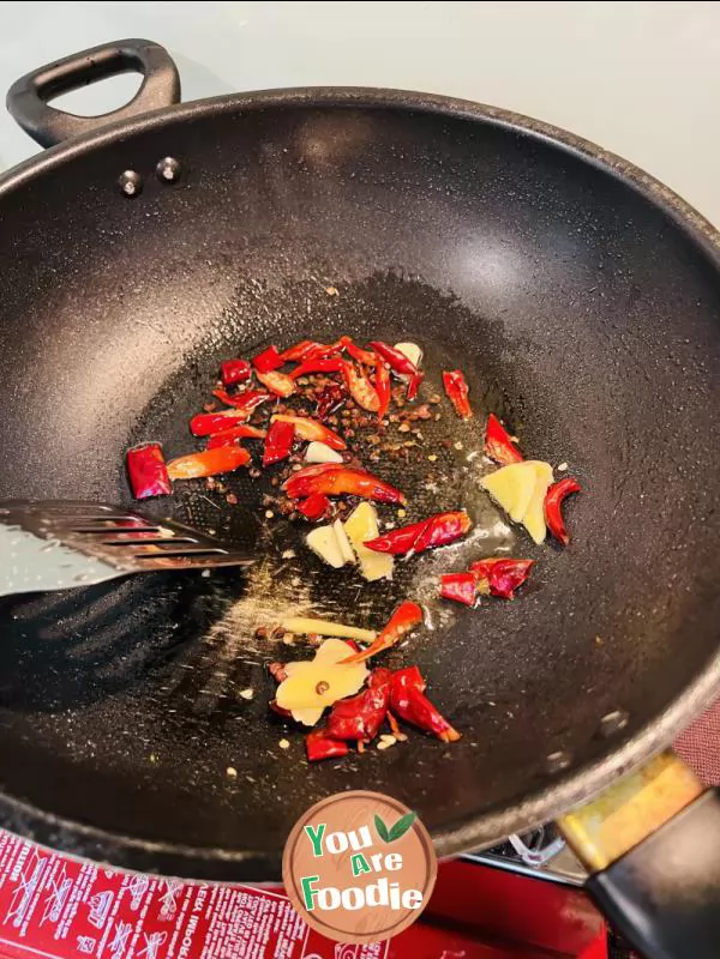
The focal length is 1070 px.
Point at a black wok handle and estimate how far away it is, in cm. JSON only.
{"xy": [88, 73], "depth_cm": 50.1}
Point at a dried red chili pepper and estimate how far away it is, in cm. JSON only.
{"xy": [340, 483], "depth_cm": 47.9}
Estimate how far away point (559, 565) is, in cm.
45.9
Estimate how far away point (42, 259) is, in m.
0.492
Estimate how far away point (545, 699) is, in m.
0.419
